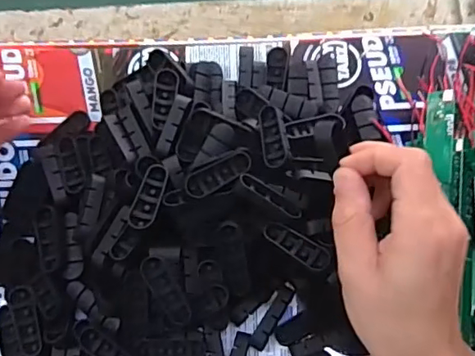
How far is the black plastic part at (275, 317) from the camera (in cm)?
36.9
